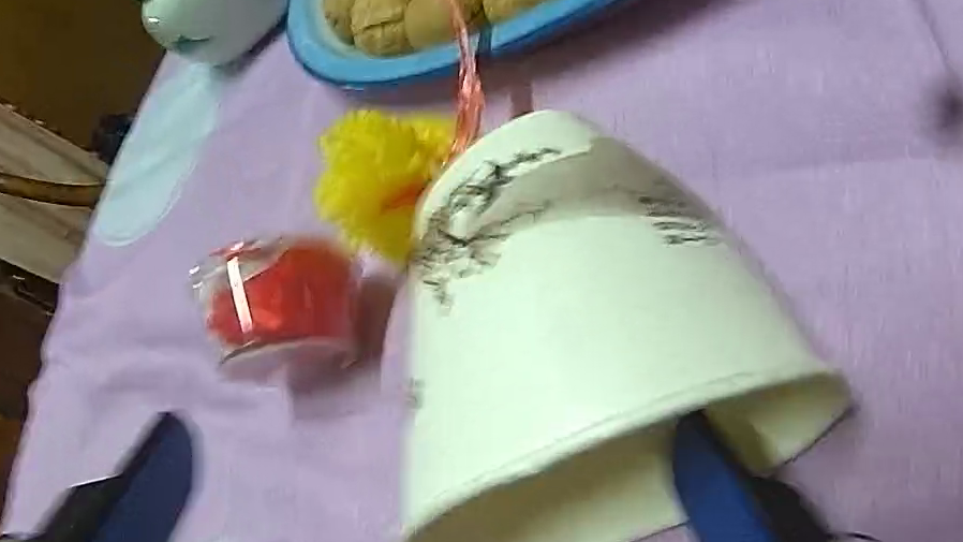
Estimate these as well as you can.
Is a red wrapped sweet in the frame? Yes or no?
yes

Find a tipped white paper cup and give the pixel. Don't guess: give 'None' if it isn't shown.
(x=582, y=356)

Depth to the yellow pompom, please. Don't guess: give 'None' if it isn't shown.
~16.9 centimeters

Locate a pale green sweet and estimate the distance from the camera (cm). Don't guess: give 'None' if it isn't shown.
None

